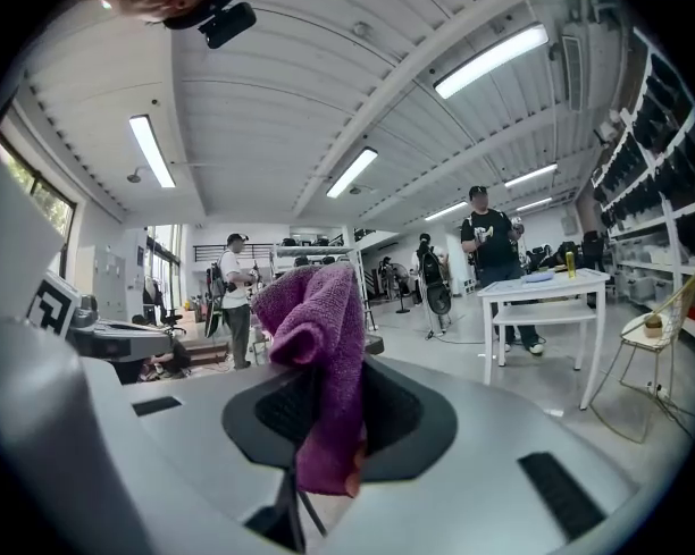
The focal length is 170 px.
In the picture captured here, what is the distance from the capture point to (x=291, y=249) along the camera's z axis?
3346 mm

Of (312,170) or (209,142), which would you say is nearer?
(209,142)

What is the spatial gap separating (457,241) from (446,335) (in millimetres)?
4354

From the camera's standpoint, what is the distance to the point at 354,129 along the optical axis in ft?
5.441

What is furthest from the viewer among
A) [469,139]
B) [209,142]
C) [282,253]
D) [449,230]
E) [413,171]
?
[449,230]

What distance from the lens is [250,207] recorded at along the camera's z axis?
3305mm

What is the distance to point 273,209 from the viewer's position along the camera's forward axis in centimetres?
362.9

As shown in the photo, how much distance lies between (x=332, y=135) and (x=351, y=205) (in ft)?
7.378

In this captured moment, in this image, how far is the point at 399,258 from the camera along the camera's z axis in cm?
555.3

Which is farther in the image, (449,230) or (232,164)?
(449,230)

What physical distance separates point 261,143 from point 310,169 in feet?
3.056

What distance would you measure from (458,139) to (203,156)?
12.583 ft

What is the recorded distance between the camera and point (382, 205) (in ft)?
13.524

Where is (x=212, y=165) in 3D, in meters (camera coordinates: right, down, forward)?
(-1.962, -1.621, 1.810)

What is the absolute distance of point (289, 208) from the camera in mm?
3733

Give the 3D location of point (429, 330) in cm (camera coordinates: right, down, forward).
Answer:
(144.8, 94.8, 279.1)

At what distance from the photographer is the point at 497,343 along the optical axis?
5.403 feet

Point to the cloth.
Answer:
(323, 346)
